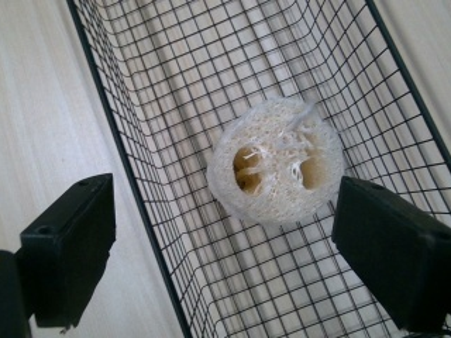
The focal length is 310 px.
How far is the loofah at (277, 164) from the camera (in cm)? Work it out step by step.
Physical span ≈ 6.4 cm
Edge pixels: (223, 206), (330, 126)
Span in the image = sqrt((330 - 223)^2 + (206 - 126)^2) = 134 px
Depth = focal length * physical span / span in the image = 310 * 6.4 / 134 = 14.8 cm
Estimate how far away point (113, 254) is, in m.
0.233
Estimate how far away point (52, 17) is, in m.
0.260
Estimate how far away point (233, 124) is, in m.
0.150
